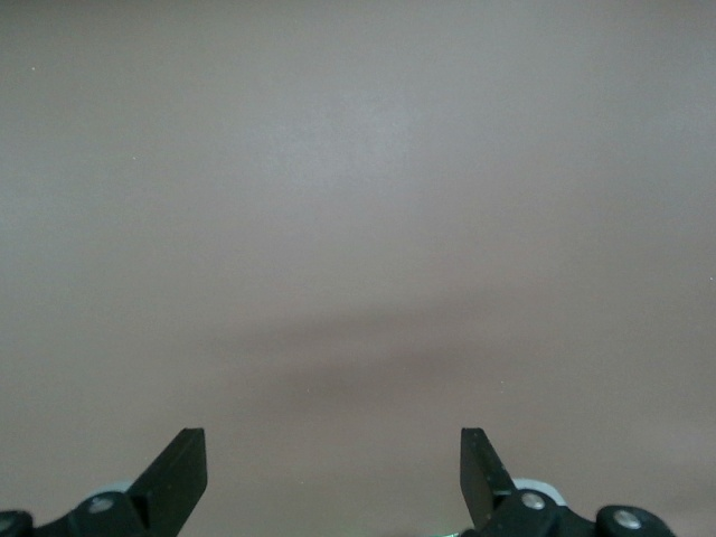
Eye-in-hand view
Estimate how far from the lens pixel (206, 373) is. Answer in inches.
about 25.1 inches

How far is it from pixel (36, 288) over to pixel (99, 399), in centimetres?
about 18.5 centimetres

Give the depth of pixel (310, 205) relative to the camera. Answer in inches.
about 23.8 inches

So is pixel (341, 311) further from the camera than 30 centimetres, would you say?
yes

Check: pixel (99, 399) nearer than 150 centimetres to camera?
yes

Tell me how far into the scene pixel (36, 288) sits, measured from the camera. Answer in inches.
about 24.2 inches

